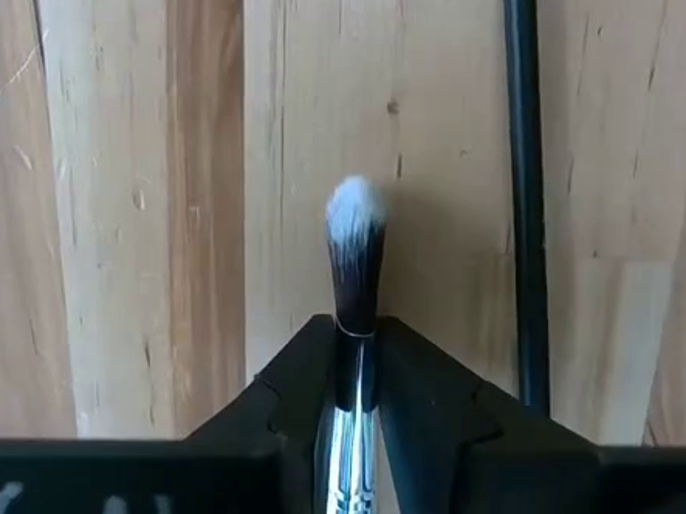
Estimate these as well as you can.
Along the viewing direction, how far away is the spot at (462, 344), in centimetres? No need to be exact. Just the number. 11
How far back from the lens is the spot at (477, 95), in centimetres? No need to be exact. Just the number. 10
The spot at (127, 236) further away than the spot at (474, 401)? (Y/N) Y
